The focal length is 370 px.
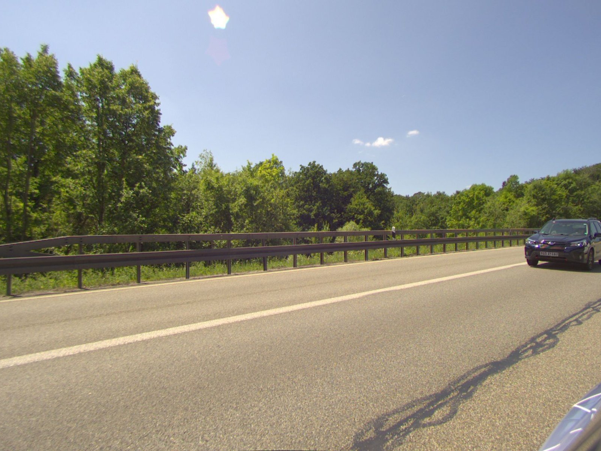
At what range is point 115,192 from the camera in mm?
13459

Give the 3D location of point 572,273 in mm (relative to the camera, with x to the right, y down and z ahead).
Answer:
(7961, 1357, 11267)

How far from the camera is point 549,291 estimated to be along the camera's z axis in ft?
27.6

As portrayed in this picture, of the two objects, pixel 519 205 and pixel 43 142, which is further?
pixel 519 205

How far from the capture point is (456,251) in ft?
63.1

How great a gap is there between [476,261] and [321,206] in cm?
5811

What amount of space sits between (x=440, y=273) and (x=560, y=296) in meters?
3.44

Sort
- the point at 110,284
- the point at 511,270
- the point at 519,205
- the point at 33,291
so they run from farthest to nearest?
the point at 519,205 → the point at 511,270 → the point at 110,284 → the point at 33,291

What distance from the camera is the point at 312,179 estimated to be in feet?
228

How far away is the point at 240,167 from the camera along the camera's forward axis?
20.6 m

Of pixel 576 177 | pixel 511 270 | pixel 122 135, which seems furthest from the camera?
pixel 576 177

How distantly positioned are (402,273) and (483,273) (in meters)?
2.49

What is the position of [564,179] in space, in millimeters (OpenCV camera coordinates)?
(39537, -6687, 57585)

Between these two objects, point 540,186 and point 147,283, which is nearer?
point 147,283

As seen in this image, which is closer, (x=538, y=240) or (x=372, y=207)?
(x=538, y=240)

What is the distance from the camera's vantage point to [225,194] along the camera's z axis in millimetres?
22182

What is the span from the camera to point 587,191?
6262 cm

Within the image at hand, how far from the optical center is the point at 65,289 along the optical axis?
8.05 meters

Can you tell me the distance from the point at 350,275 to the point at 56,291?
708cm

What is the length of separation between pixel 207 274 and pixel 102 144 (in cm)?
913

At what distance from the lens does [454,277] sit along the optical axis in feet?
33.3

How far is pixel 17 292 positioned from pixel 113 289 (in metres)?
2.08

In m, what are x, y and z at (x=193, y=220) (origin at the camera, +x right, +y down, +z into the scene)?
(-5.77, -0.26, 19.91)
